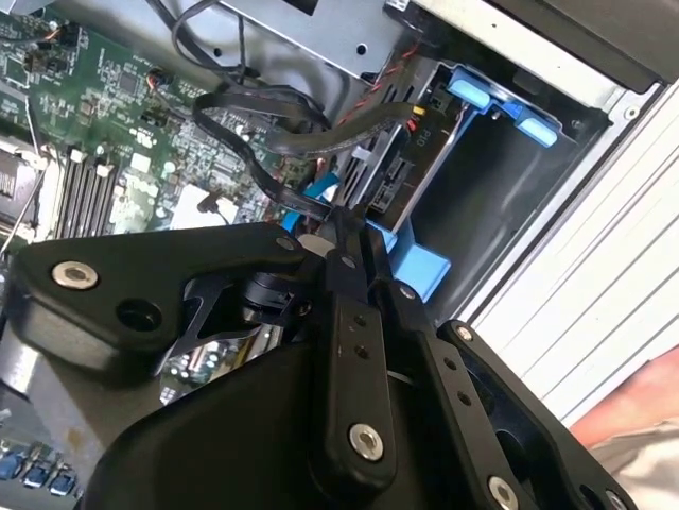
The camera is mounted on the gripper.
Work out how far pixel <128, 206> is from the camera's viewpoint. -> 34.5 cm.
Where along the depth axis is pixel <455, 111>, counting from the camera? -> 17.2 cm.
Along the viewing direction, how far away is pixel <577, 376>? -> 42.9 cm.
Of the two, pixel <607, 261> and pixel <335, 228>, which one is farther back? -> Pixel <607, 261>.
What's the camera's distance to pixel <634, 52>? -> 14.3 cm.
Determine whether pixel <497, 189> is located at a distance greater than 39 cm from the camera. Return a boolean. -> False
